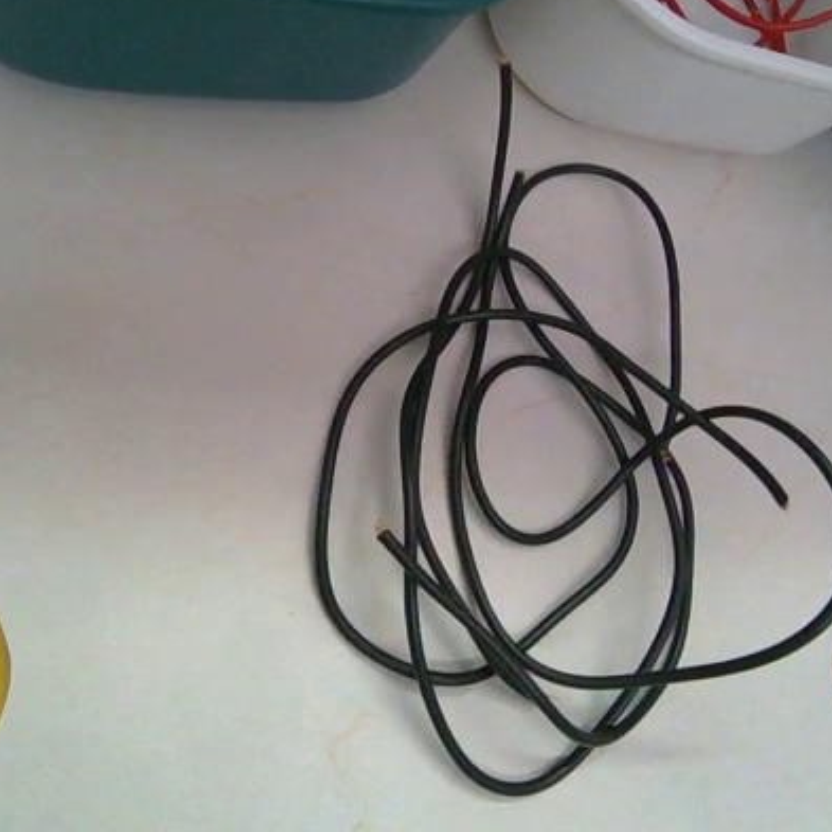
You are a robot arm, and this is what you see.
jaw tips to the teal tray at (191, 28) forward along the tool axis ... 12.7cm
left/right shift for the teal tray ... left 5.1cm
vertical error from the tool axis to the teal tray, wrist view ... up 5.1cm
